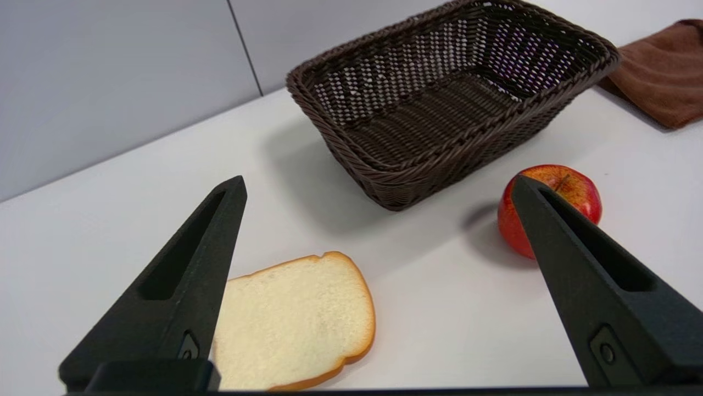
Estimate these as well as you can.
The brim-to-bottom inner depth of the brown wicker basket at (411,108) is 4 inches.
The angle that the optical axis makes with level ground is 50°.
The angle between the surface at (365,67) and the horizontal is 84°.
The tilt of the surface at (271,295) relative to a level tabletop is 1°.
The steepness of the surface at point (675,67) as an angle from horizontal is 6°.
